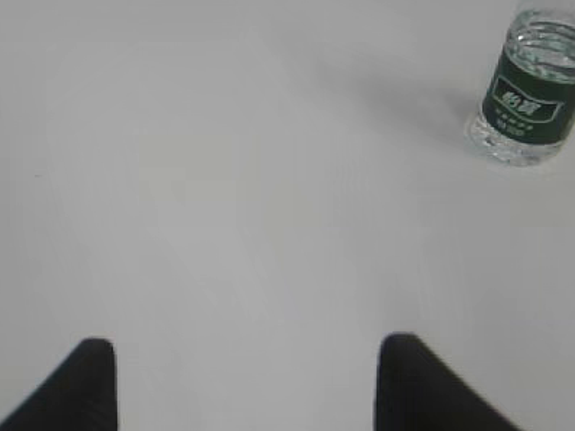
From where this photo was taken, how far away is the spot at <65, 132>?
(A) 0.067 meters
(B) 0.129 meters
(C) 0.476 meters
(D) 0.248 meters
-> C
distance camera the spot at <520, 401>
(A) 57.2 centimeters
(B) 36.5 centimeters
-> B
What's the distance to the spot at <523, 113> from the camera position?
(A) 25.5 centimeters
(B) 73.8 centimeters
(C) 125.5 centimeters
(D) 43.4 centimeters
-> D
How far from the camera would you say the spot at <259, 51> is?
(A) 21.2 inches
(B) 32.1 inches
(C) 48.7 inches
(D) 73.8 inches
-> A
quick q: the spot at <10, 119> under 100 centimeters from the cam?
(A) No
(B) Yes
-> B
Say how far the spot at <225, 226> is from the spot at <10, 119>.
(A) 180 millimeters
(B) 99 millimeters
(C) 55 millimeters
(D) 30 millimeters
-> A
